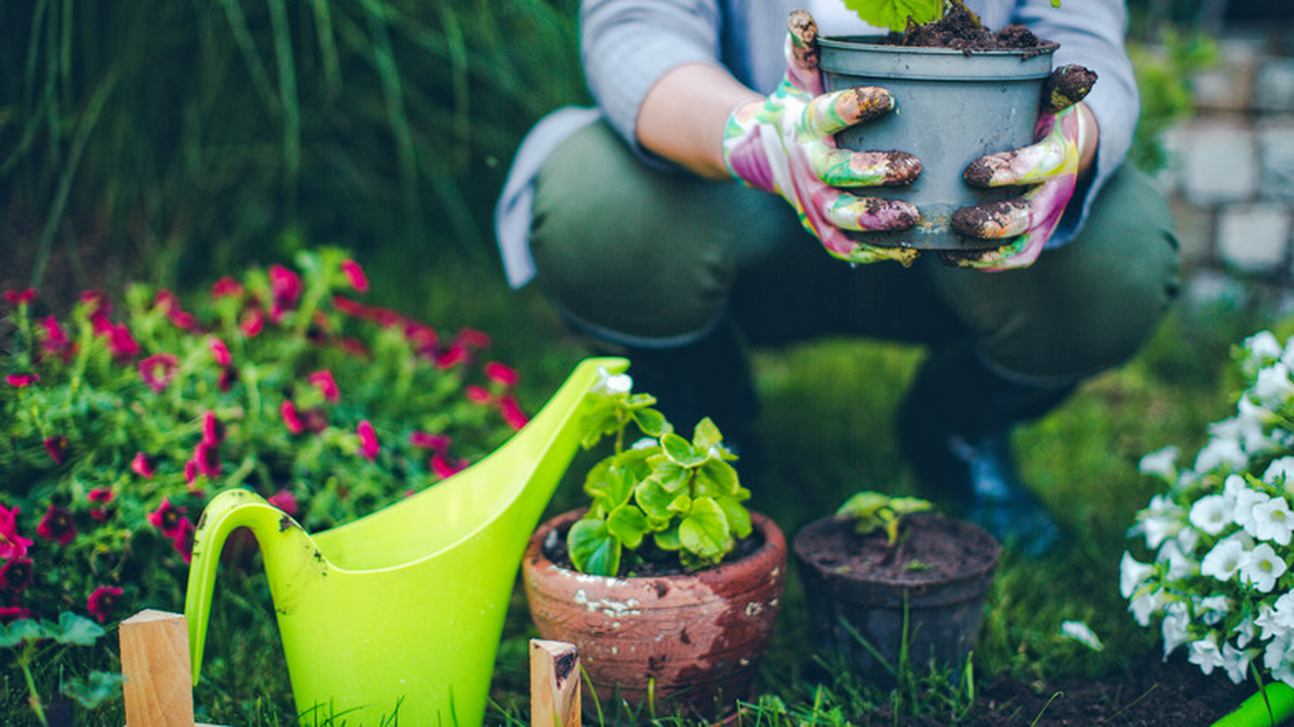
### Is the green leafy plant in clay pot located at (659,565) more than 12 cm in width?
Yes.

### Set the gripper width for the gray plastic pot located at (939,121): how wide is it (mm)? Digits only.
131

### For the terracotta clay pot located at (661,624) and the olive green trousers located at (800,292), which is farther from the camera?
olive green trousers

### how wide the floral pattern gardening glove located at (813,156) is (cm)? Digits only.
9.6

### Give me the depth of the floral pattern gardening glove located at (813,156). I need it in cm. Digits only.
90.4

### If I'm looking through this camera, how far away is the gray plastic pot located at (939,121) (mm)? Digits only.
880

